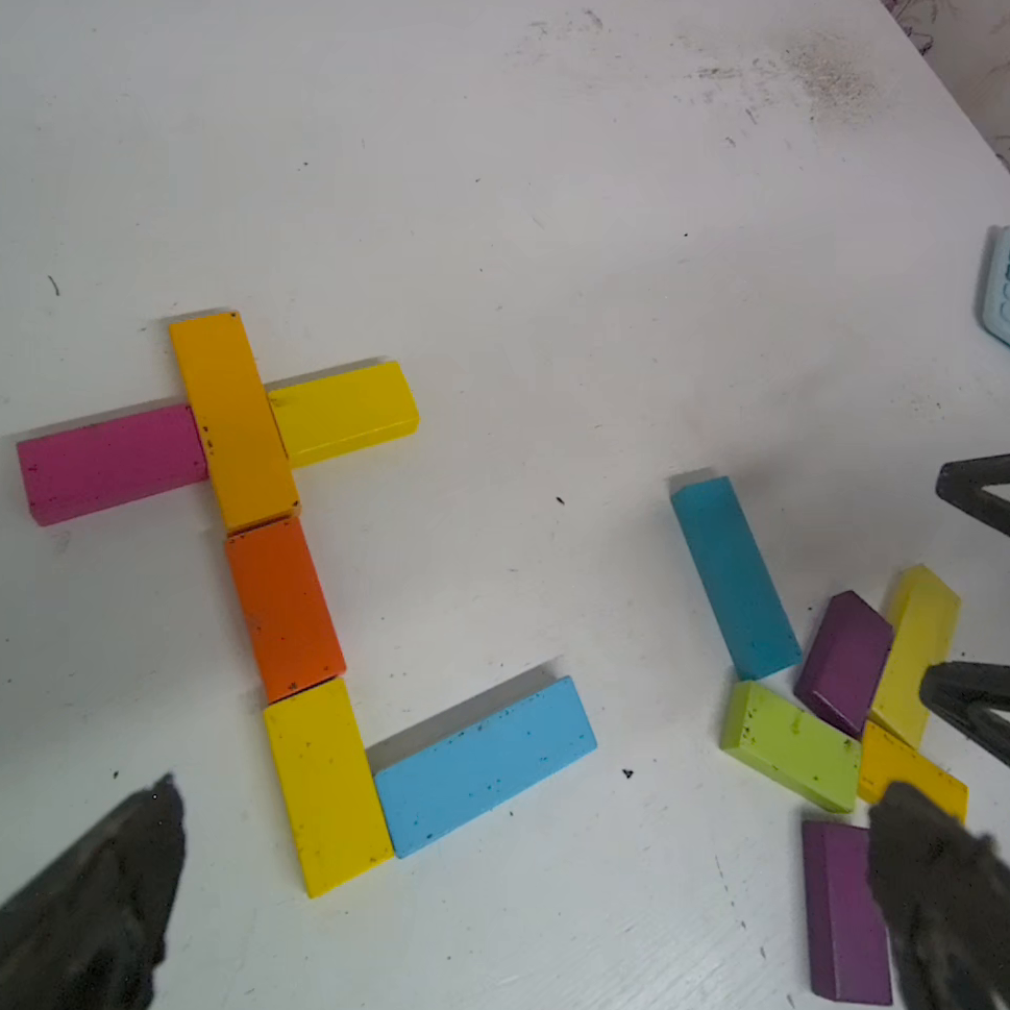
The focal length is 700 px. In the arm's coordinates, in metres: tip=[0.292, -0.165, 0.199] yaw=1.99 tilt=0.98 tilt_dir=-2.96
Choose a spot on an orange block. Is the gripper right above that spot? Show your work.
Orange block: at (286, 610)
Where the gripper would land: (360, 816)
Offset right in the image ≈ -0.035 m
Offset up in the image ≈ 0.065 m
Image right, in the arm's axes = (cos(yaw), sin(yaw)) = (cos(1.99), sin(1.99)) = (-0.407, 0.913)
Image up, in the arm's axes = (-sin(yaw), cos(yaw)) = (-0.913, -0.407)
Move = offset right · image right + offset up · image up = -0.035 · (-0.407, 0.913) + 0.065 · (-0.913, -0.407) = (-0.045, -0.058) m
Target = tip + move = (0.292, -0.165) + (-0.045, -0.058) = (0.247, -0.223) m
Length of the move = √((-0.045)² + (-0.058)²) = 0.073 m
Lined up (within 0.02 m)? 0.073 ≥ 0.02, so no
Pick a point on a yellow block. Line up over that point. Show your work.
Yellow block: at (348, 411)
Where the gripper would land: (360, 816)
Offset right in the image ≈ -0.020 m
Offset up in the image ≈ 0.147 m
Image right, in the arm's axes = (cos(yaw), sin(yaw)) = (cos(1.99), sin(1.99)) = (-0.407, 0.913)
Image up, in the arm's axes = (-sin(yaw), cos(yaw)) = (-0.913, -0.407)
Move = offset right · image right + offset up · image up = -0.020 · (-0.407, 0.913) + 0.147 · (-0.913, -0.407) = (-0.126, -0.078) m
Target = tip + move = (0.292, -0.165) + (-0.126, -0.078) = (0.166, -0.243) m
Length of the move = √((-0.126)² + (-0.078)²) = 0.148 m
Lined up before moving (within 0.02 m)? 0.148 ≥ 0.02, so no
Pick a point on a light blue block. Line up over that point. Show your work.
Light blue block: at (482, 766)
Where the gripper would land: (360, 816)
Offset right in the image ≈ 0.044 m
Offset up in the image ≈ 0.015 m
Image right, in the arm's axes = (cos(yaw), sin(yaw)) = (cos(1.99), sin(1.99)) = (-0.407, 0.913)
Image up, in the arm's axes = (-sin(yaw), cos(yaw)) = (-0.913, -0.407)
Move = offset right · image right + offset up · image up = 0.044 · (-0.407, 0.913) + 0.015 · (-0.913, -0.407) = (-0.032, 0.034) m
Target = tip + move = (0.292, -0.165) + (-0.032, 0.034) = (0.260, -0.131) m
Length of the move = √((-0.032)² + 0.034²) = 0.047 m
Lined up before moving (within 0.02 m)? 0.047 ≥ 0.02, so no
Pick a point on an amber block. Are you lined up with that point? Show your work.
Amber block: at (233, 421)
Where the gripper would land: (360, 816)
Offset right in the image ≈ -0.065 m
Offset up in the image ≈ 0.135 m
Image right, in the arm's axes = (cos(yaw), sin(yaw)) = (cos(1.99), sin(1.99)) = (-0.407, 0.913)
Image up, in the arm's axes = (-sin(yaw), cos(yaw)) = (-0.913, -0.407)
Move = offset right · image right + offset up · image up = -0.065 · (-0.407, 0.913) + 0.135 · (-0.913, -0.407) = (-0.097, -0.114) m
Target = tip + move = (0.292, -0.165) + (-0.097, -0.114) = (0.195, -0.279) m
Length of the move = √((-0.097)² + (-0.114)²) = 0.150 m
Lined up (within 0.02 m)? 0.150 ≥ 0.02, so no
